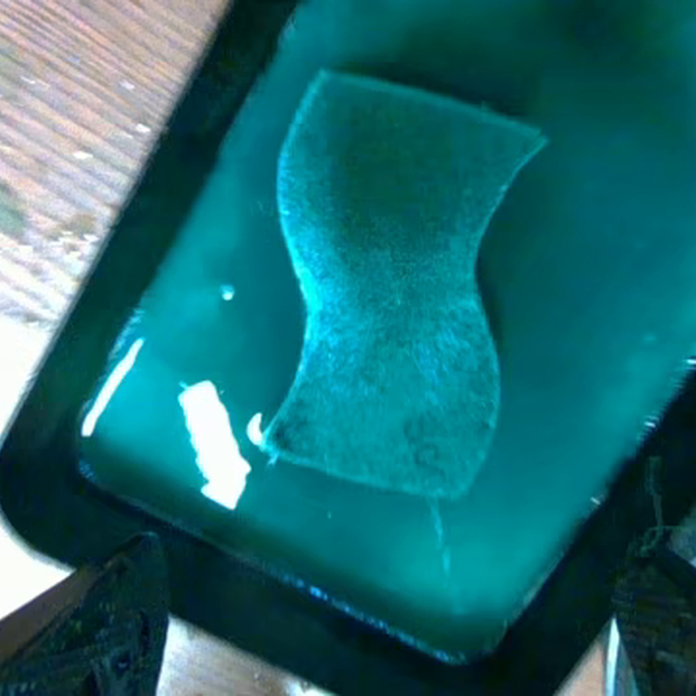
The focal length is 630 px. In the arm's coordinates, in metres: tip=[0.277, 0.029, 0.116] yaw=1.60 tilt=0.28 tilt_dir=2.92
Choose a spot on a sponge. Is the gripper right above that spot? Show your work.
Sponge: pixel (389, 318)
Spot straight below the gripper: (367, 401)
Error right in the picture ≈ 0.007 m
Error up in the picture ≈ 0.025 m
Picture right, in the arm's axes = (cos(yaw), sin(yaw)) = (cos(1.60), sin(1.60)) = (-0.029, 1.000)
Picture up, in the arm's axes = (-sin(yaw), cos(yaw)) = (-1.000, -0.029)
Move = error right × picture right + error up × picture up = 0.007 × (-0.029, 1.000) + 0.025 × (-1.000, -0.029) = (-0.025, 0.006) m
New position = tip + move = (0.277, 0.029) + (-0.025, 0.006) = (0.252, 0.035) m
Distance to move = √((-0.025)² + 0.006²) = 0.026 m
Lined up (within 0.02 m)? 0.026 ≥ 0.02, so no
